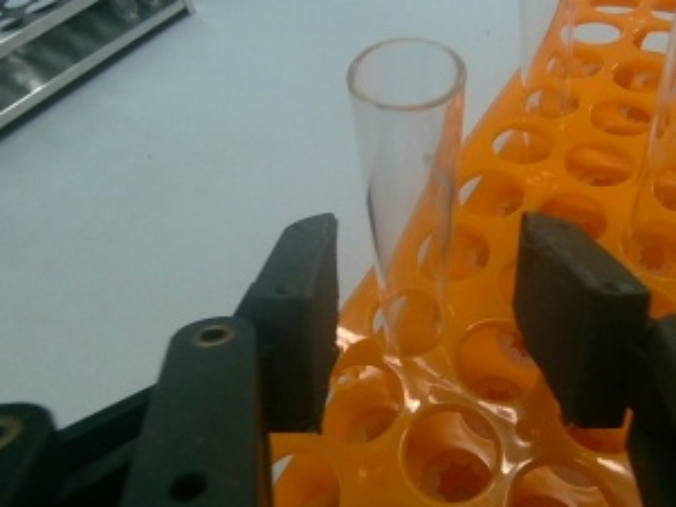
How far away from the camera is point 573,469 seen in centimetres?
8.6

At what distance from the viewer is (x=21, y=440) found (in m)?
0.057

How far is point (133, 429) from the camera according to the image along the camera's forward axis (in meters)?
0.068

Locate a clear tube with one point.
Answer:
(407, 191)

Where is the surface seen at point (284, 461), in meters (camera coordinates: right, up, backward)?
(-0.011, -0.043, -0.103)

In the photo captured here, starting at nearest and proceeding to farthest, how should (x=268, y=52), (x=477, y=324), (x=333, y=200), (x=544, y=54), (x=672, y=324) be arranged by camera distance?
(x=672, y=324), (x=477, y=324), (x=544, y=54), (x=333, y=200), (x=268, y=52)

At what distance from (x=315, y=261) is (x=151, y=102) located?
0.259 meters

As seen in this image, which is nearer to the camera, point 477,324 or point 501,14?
point 477,324

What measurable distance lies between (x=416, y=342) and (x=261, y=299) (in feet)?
0.153

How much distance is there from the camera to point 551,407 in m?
0.094

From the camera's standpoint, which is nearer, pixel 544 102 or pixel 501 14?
pixel 544 102

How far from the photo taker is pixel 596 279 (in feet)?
0.227

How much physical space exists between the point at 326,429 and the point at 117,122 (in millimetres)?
254

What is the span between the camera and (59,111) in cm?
31.7

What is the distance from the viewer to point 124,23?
1.119 ft

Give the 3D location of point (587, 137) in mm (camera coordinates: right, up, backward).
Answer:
(73, 34, -136)

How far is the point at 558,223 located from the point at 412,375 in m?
0.045

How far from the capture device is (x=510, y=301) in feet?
0.366
